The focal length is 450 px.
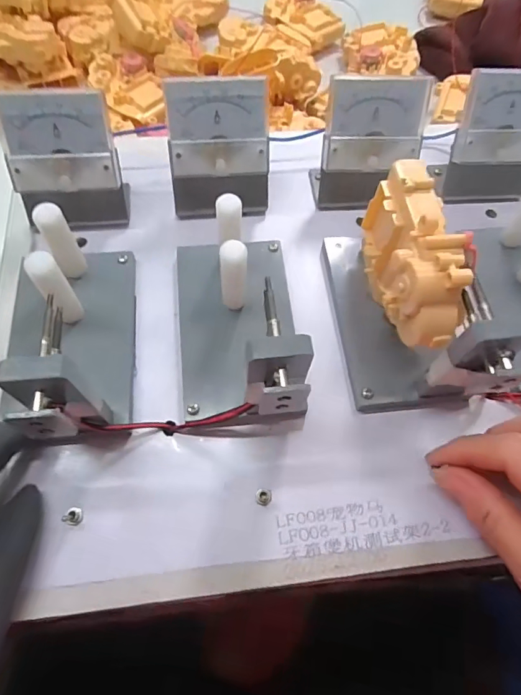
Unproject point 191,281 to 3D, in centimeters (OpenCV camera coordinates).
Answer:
(-4.4, -4.1, 28.4)

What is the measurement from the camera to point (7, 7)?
413 mm

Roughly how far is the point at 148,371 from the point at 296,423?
93 mm

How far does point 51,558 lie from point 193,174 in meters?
0.235

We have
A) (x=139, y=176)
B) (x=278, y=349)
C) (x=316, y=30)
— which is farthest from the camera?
(x=316, y=30)

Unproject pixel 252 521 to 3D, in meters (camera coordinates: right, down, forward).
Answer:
(-0.004, 0.091, 0.234)

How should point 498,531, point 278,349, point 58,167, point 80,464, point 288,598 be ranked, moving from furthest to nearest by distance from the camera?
point 288,598, point 58,167, point 80,464, point 498,531, point 278,349

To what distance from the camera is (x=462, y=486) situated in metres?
0.227

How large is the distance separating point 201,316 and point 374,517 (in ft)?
0.491

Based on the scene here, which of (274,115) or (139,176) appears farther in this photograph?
(274,115)

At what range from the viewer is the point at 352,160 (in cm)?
30.1

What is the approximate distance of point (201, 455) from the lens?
249mm

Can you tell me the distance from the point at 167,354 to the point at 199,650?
434 millimetres

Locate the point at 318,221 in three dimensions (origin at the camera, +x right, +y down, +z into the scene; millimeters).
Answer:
(42, -92, 329)

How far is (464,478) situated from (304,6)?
1.750ft

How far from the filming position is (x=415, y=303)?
0.715 feet

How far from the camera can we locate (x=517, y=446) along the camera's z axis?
215 mm

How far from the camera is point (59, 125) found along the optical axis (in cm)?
26.7

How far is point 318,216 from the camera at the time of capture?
328 millimetres

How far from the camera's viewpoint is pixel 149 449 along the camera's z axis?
24.9 cm

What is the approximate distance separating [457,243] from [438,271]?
1.8 cm

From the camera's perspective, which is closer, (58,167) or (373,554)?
(373,554)

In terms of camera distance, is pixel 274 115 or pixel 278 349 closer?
pixel 278 349
